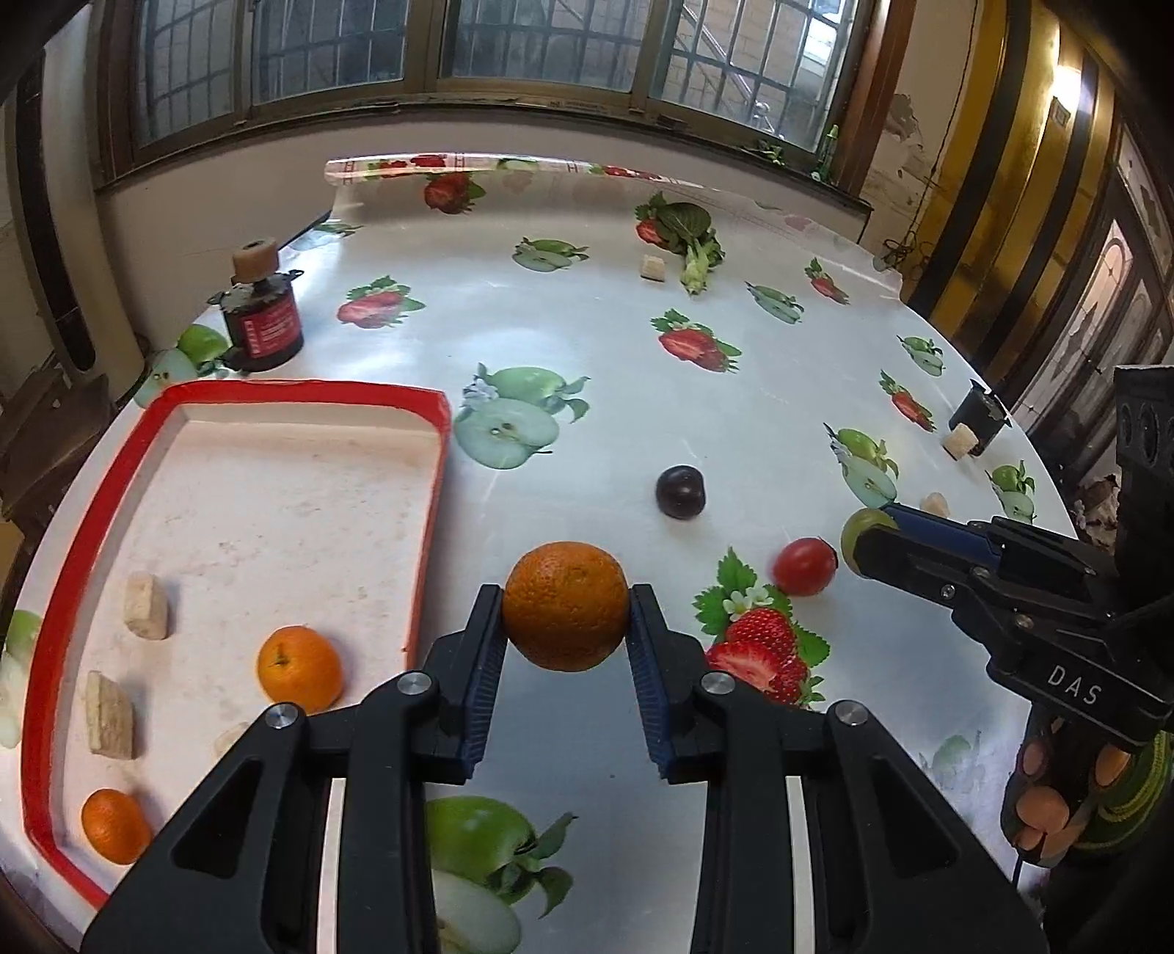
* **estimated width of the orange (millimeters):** 32
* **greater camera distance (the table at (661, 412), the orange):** table
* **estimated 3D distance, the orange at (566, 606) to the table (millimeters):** 210
